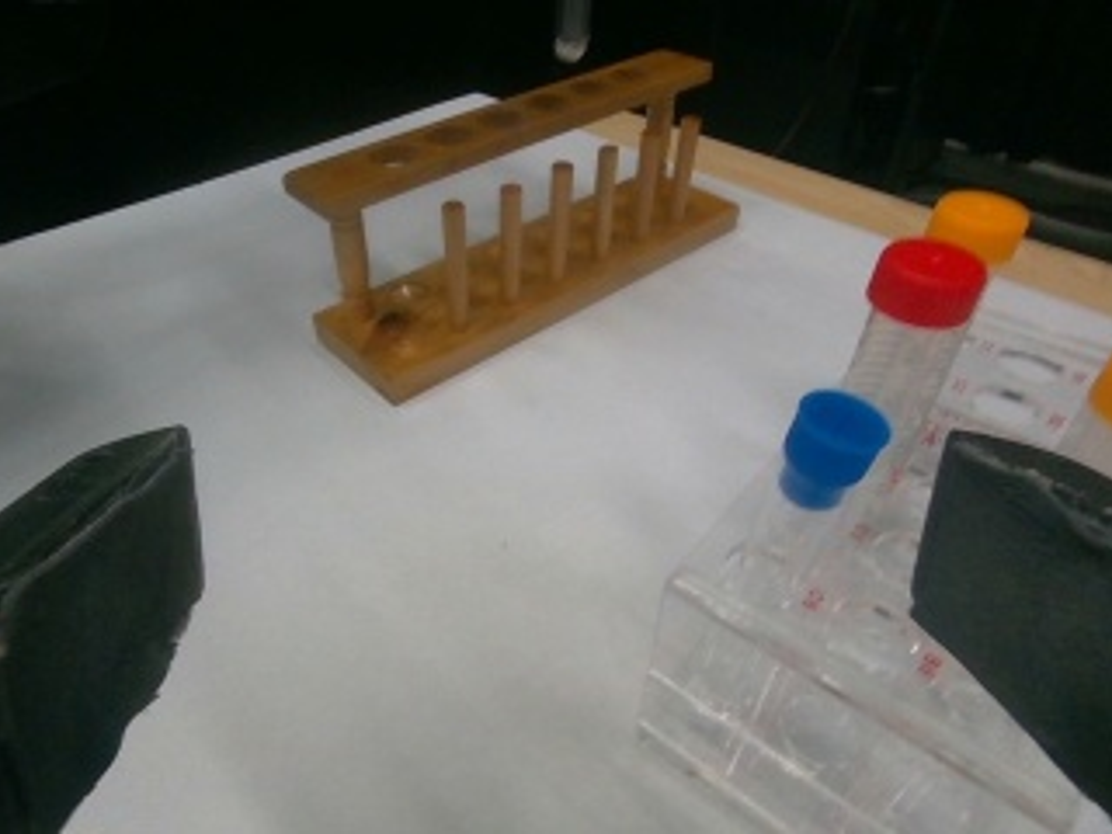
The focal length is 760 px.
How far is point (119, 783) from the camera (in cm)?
20.8
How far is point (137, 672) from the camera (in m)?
0.073
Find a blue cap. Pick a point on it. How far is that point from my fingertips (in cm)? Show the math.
Where the fingertips would meet: pixel (537, 460), depth ≈ 11.2 cm
Blue cap: pixel (835, 443), depth ≈ 13.4 cm
Forward = object depth − fingertip depth = 13.4 − 11.2 = 2.2 cm
Right of the fingertips ≈ 5.5 cm
Down from the fingertips ≈ -0.2 cm
Straight-line distance = √(forward² + right² + down²) = √(2.2² + 5.5² + (-0.2)²) = 5.9 cm
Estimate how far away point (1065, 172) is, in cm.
185.1
